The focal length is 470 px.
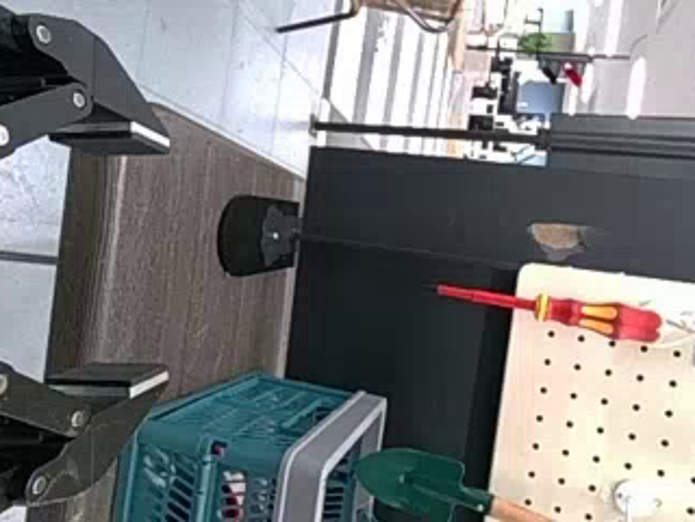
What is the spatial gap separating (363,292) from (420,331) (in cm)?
8.3

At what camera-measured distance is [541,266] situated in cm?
47.1

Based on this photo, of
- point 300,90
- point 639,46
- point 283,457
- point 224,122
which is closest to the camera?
point 283,457

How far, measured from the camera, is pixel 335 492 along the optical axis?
0.49 metres

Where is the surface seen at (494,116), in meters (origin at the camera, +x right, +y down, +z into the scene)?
(1.535, -1.513, 4.834)

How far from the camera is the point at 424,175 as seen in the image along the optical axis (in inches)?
22.20

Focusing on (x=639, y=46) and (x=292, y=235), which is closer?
(x=292, y=235)

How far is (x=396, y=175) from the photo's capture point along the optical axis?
0.57 metres

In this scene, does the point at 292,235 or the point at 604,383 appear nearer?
the point at 604,383

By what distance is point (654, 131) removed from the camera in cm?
212.4

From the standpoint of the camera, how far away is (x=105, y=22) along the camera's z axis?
1063 mm

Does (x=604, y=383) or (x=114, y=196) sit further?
(x=604, y=383)

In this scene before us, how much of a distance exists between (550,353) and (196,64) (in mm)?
1283

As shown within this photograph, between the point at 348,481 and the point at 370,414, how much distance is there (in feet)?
0.36

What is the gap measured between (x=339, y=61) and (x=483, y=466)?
88.53 inches

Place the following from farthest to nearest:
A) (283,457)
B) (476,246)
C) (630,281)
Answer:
(476,246), (630,281), (283,457)

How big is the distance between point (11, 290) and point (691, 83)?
162.38 inches

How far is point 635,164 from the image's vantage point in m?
2.06

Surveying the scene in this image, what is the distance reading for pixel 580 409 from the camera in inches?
18.35

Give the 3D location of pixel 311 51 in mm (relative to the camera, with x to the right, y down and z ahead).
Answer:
(-156, -923, 2066)

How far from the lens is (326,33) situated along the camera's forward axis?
7.192 ft

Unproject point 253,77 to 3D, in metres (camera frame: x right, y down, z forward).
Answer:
(-0.330, -0.645, 1.659)

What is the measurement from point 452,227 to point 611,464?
296mm
